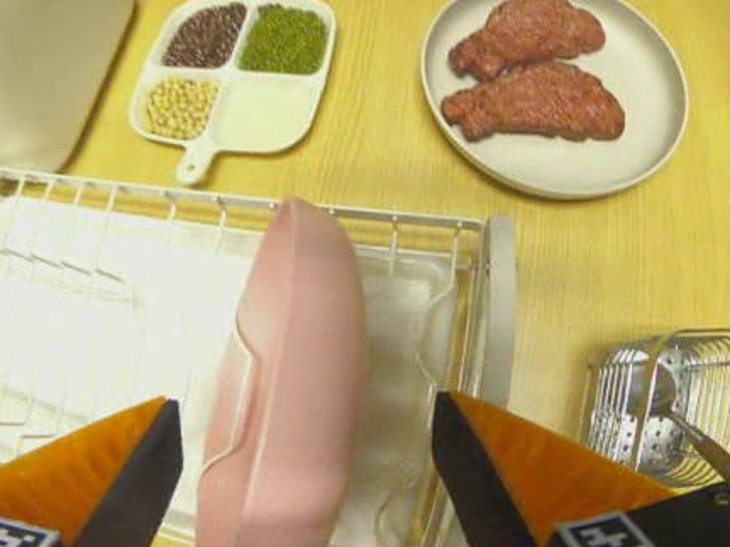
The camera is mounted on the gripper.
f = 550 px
Could you estimate how far the dish rack near [160, 349] is from the camera?
a: 58 in b: 14 in c: 28 in d: 117 in
b: 14 in
How much distance separates the camera from pixel [38, 425]?
a: 7 in b: 14 in c: 2 in d: 4 in
b: 14 in
What's the depth of pixel [624, 193] in this frame?
a: 14 in b: 31 in
a: 14 in
Tell me the distance from the viewpoint to pixel [55, 237].
a: 28 in b: 15 in c: 8 in
b: 15 in
What depth does the camera see pixel [512, 117] at?
a: 14 in b: 66 in c: 31 in
a: 14 in
